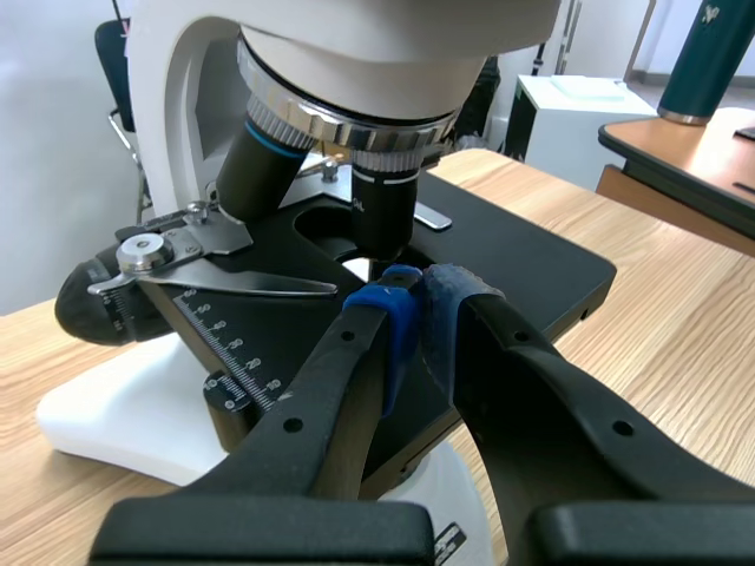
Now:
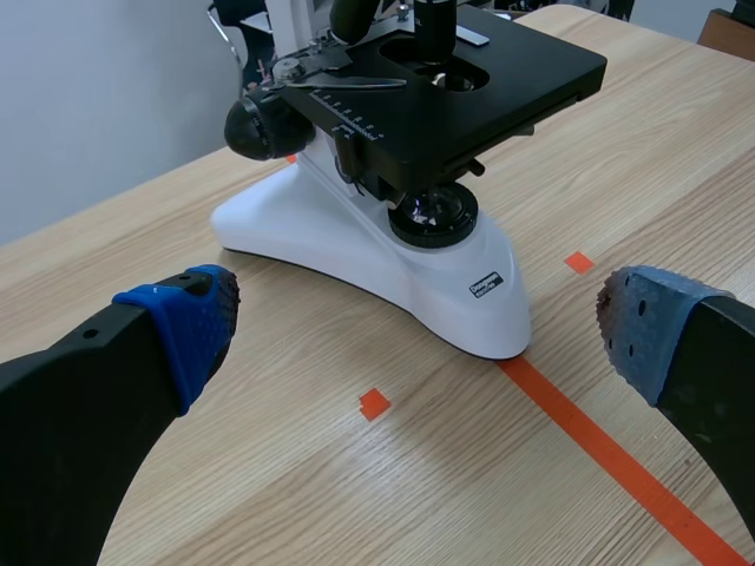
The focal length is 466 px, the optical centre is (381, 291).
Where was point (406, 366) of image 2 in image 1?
out of view
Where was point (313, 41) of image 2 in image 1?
[194, 206]
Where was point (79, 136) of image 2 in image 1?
out of view
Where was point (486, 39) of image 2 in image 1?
[448, 221]
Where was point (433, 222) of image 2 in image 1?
hidden
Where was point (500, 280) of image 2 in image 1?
[462, 536]
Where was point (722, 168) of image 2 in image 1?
[670, 337]
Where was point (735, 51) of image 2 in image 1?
[632, 203]
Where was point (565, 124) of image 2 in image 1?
hidden
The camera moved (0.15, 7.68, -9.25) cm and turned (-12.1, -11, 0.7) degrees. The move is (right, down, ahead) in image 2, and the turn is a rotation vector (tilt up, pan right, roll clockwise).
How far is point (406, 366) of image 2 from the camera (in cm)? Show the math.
Match in image 1: out of view, so can't triangulate
Depth by eye ~ 34.9 cm
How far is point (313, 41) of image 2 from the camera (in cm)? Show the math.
Match in image 1: (194, 206)
Lens distortion: small
Corrected for the turn = (194, 206) rotated by (12.1, 11, -0.7) degrees = (282, 108)
Disparity in y = 108 - 41 = 67 px
Pixels from centre = 108 - 291 = -183 px
Depth = (focal length * move down - pixels from centre * move ahead) / disparity = (466 * 7.68 - (-183) * (-9.25)) / 67 = (3578.88 - 1692.75) / 67 = 1886.13 / 67 = 28.2 cm
